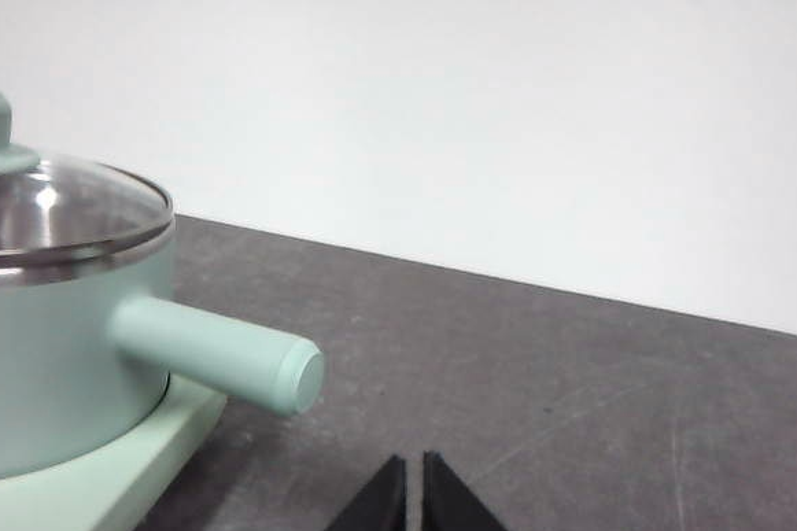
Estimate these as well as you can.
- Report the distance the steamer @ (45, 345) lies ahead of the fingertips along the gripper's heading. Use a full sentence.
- Projected onto the approach axis, the distance from the fingertips to the steamer @ (45, 345) comes to 107 mm.
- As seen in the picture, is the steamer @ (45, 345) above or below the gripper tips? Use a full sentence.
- The steamer @ (45, 345) appears above the gripper tips in the picture.
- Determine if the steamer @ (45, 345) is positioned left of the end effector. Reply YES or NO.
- YES
